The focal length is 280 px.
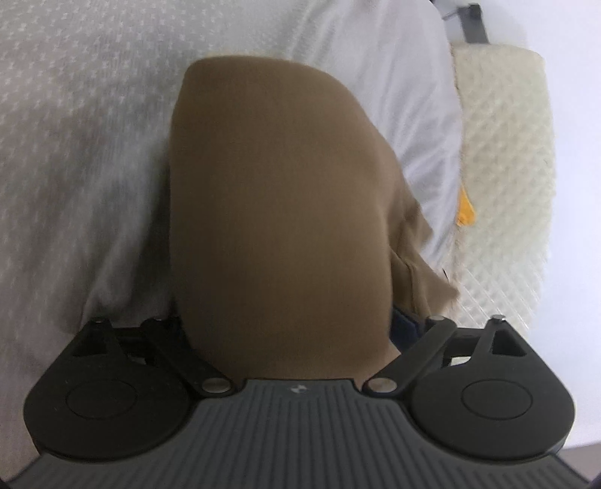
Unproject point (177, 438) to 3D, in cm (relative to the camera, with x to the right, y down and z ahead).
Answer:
(-2.4, 3.9, 4.4)

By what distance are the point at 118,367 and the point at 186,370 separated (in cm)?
2.0

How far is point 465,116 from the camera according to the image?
2.268ft

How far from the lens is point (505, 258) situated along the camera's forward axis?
76.7 cm

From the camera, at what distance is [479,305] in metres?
0.842

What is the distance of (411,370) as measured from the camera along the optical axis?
67mm

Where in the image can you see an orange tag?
(465, 210)

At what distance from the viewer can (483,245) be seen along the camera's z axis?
799mm

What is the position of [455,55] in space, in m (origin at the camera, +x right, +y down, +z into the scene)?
(0.494, -0.589, 0.641)

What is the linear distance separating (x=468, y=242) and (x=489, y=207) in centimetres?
13.9

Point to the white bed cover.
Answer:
(75, 131)

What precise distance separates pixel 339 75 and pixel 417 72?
262 millimetres

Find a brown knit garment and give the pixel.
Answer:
(278, 210)

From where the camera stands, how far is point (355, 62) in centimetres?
26.8

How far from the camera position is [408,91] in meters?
0.396

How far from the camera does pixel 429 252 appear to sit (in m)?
0.542

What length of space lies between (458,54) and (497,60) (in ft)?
0.429

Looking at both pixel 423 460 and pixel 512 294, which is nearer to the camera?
pixel 423 460

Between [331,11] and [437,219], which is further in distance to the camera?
[437,219]

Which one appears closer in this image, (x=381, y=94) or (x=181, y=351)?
(x=181, y=351)
